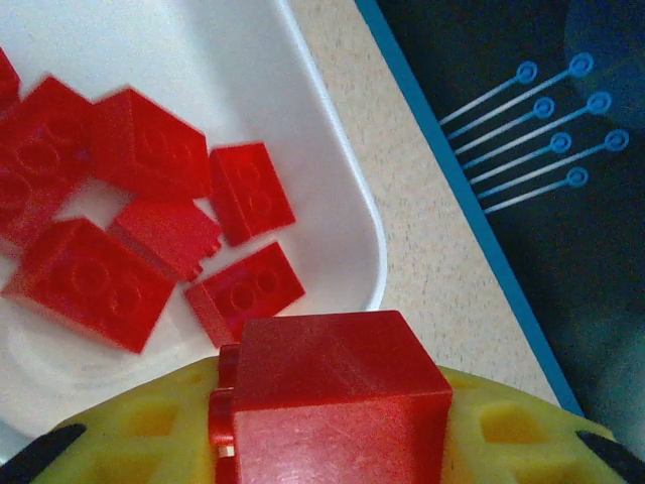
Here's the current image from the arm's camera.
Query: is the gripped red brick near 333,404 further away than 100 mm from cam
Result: nope
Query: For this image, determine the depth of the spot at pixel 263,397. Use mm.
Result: 63 mm
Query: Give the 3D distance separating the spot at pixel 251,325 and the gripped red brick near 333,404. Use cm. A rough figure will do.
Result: 3 cm
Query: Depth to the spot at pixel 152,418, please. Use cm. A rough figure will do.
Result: 7 cm
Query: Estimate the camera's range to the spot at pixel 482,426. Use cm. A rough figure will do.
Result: 7 cm
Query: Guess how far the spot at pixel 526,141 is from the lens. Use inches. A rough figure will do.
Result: 15 in
